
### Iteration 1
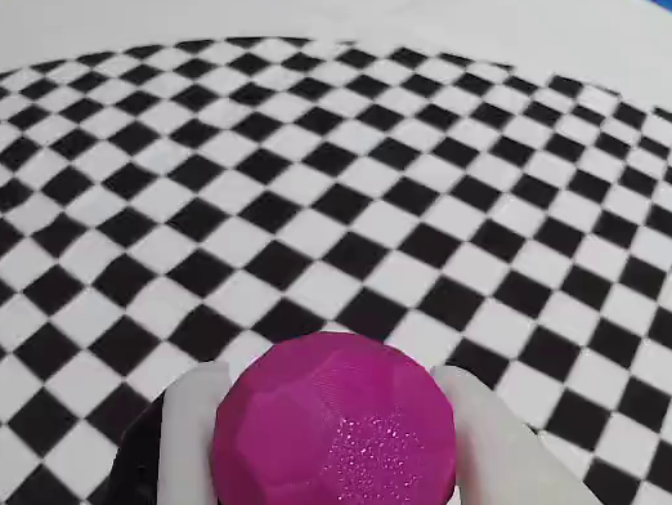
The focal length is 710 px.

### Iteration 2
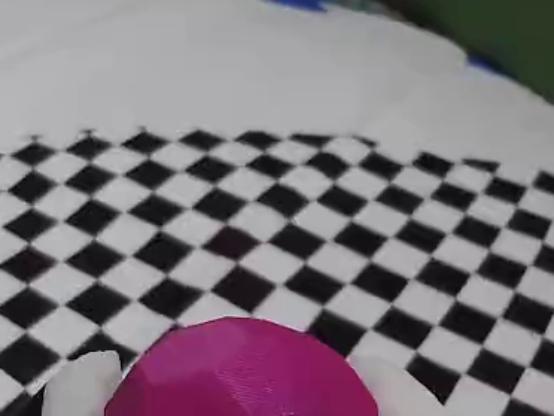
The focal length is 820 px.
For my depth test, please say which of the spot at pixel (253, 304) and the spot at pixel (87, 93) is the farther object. My answer is the spot at pixel (87, 93).
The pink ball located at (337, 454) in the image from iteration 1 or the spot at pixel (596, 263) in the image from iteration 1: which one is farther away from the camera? The spot at pixel (596, 263) in the image from iteration 1.
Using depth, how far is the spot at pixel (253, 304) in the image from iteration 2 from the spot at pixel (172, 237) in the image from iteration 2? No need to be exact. Looks like 5 cm.
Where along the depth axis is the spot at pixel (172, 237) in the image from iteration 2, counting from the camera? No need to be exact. Close to 35 cm.
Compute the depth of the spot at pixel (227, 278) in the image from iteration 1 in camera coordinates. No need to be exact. Close to 25 cm.
